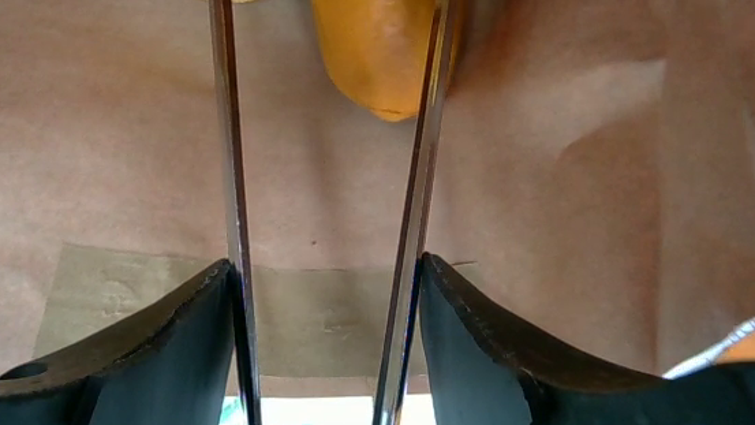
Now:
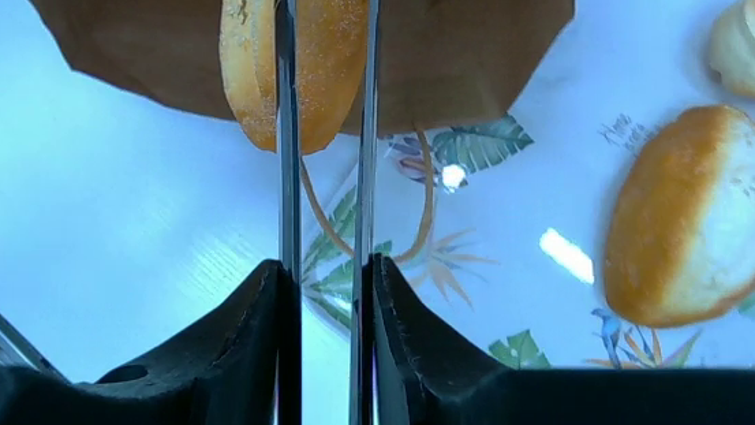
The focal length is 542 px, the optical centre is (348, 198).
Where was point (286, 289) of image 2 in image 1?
on the gripper
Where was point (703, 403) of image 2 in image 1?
on the gripper
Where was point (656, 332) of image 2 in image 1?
out of view
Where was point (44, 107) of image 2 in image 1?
out of view
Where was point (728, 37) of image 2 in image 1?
out of view
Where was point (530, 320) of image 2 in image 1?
out of view
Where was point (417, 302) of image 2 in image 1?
on the gripper
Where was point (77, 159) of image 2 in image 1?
out of view
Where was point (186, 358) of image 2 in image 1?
on the gripper
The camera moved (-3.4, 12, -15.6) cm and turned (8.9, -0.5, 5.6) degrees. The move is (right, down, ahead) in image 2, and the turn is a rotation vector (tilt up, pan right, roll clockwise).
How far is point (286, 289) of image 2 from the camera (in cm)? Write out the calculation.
Match in image 1: it moves with the camera, so can't triangulate
Estimated depth ≈ 12.9 cm
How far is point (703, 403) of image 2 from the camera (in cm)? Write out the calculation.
Match in image 1: it moves with the camera, so can't triangulate
Estimated depth ≈ 3.2 cm
